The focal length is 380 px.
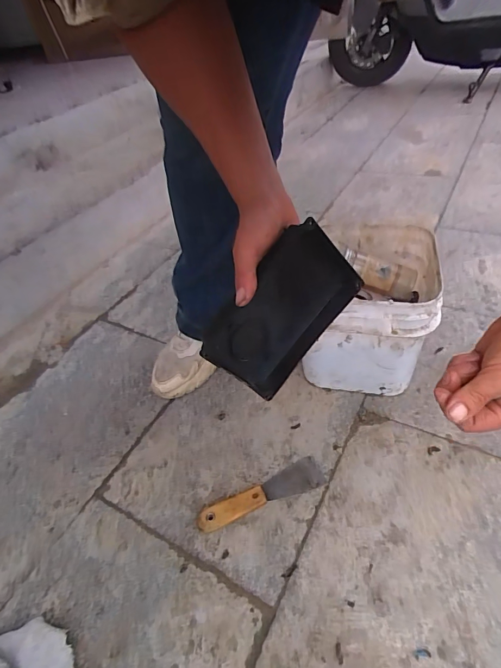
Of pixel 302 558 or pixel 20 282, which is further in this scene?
pixel 20 282

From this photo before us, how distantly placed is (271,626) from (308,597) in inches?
2.02

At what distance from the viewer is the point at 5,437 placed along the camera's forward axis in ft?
2.247

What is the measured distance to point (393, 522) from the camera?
48.9cm

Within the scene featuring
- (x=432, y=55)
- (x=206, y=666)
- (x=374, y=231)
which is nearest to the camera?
(x=206, y=666)

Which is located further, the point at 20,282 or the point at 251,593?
the point at 20,282

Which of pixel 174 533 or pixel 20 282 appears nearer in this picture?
pixel 174 533

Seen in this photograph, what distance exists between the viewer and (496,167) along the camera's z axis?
1.123 meters

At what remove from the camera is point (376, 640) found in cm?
41.1

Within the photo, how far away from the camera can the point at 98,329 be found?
851 mm

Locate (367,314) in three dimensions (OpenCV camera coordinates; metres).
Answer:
(0.152, -0.025, 0.500)

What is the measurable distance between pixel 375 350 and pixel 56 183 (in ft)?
3.554

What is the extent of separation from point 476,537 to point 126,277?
0.876m

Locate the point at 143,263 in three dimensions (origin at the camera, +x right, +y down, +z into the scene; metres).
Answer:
(-0.272, -0.179, 0.975)

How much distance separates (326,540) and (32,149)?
132.9 cm

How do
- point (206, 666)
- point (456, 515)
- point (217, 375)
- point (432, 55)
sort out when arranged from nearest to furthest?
1. point (206, 666)
2. point (456, 515)
3. point (217, 375)
4. point (432, 55)

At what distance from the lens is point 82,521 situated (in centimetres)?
55.5

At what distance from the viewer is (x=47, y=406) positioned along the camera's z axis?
0.717 metres

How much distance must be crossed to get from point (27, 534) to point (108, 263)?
2.251 feet

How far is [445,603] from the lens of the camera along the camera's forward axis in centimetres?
42.6

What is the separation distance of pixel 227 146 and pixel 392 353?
0.357 m

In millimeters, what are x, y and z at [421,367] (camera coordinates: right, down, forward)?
(292, 57, 653)

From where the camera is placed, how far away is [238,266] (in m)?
0.344
